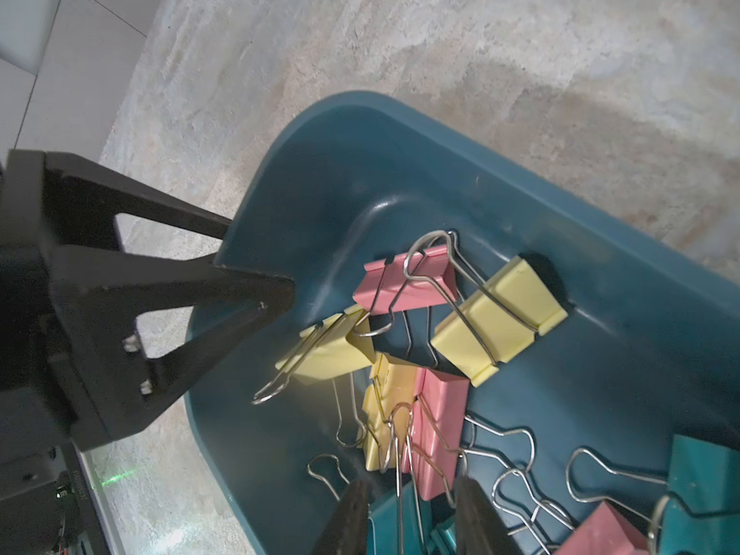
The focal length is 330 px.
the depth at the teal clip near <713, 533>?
10.2 centimetres
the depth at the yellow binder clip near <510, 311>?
13.5 centimetres
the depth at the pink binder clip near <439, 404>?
14.5 centimetres
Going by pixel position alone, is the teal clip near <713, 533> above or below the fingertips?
below
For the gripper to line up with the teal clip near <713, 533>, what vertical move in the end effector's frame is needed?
1.7 centimetres down
